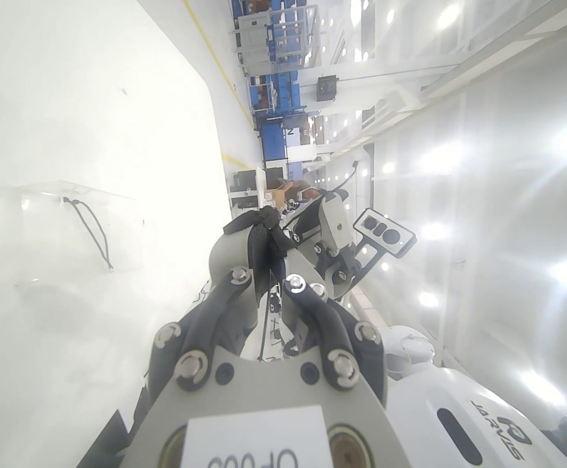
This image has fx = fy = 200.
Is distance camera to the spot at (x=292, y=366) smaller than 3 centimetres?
no

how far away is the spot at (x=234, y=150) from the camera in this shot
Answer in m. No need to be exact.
3.83 metres

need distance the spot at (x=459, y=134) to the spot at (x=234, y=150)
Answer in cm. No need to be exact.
413 centimetres

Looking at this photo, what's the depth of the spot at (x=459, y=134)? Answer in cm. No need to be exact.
375 centimetres

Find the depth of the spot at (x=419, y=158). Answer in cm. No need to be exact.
454 centimetres

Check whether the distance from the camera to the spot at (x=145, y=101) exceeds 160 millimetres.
yes

